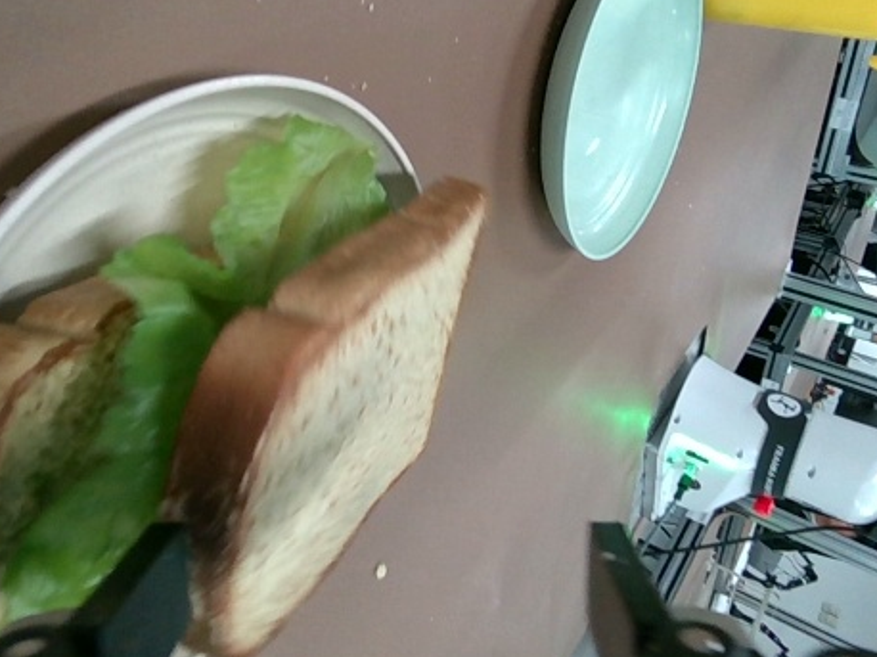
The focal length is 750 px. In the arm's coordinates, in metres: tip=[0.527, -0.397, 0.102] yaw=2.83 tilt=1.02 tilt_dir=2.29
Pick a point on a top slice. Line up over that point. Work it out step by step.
Top slice: pixel (324, 437)
Where the gripper would land: (281, 477)
Gap right in the picture ≈ 0.018 m
Gap up in the picture ≈ -0.004 m
Picture right, in the arm's axes = (cos(yaw), sin(yaw)) = (cos(2.83), sin(2.83)) = (-0.952, 0.307)
Picture up, in the arm's axes = (-sin(yaw), cos(yaw)) = (-0.307, -0.952)
Move = gap right × picture right + gap up × picture up = 0.018 × (-0.952, 0.307) + (-0.004) × (-0.307, -0.952) = (-0.016, 0.009) m
Goal = tip + move = (0.527, -0.397) + (-0.016, 0.009) = (0.511, -0.388) m
Distance to move = √((-0.016)² + 0.009²) = 0.018 m
Lined up to begin with (within 0.02 m)? 0.018 < 0.02, so yes
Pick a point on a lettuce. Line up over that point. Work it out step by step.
Lettuce: pixel (148, 382)
Where the gripper would land: (281, 477)
Gap right in the picture ≈ -0.010 m
Gap up in the picture ≈ 0.021 m
Picture right, in the arm's axes = (cos(yaw), sin(yaw)) = (cos(2.83), sin(2.83)) = (-0.952, 0.307)
Picture up, in the arm's axes = (-sin(yaw), cos(yaw)) = (-0.307, -0.952)
Move = gap right × picture right + gap up × picture up = -0.010 × (-0.952, 0.307) + 0.021 × (-0.307, -0.952) = (0.003, -0.023) m
Goal = tip + move = (0.527, -0.397) + (0.003, -0.023) = (0.530, -0.420) m
Distance to move = √(0.003² + (-0.023)²) = 0.023 m
Lined up to begin with (within 0.02 m)? 0.023 ≥ 0.02, so no
